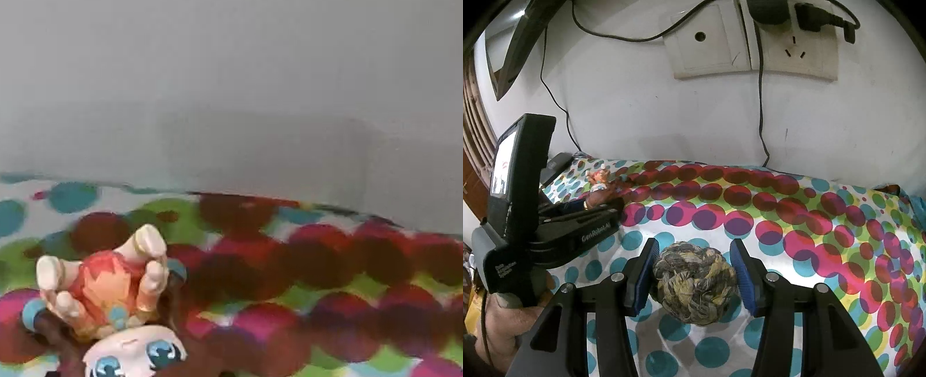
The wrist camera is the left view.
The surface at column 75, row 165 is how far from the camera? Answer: The depth is 19.6 centimetres.
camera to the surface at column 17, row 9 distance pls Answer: It's about 14.9 centimetres away.
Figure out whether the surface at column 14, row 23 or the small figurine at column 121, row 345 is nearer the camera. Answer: Looks like the small figurine at column 121, row 345.
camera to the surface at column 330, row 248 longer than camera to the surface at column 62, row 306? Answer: yes
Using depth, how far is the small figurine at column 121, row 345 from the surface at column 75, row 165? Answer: I'd say 12.3 centimetres.
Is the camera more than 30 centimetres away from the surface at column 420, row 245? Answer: no
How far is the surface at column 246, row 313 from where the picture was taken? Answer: 14.5 centimetres, roughly.
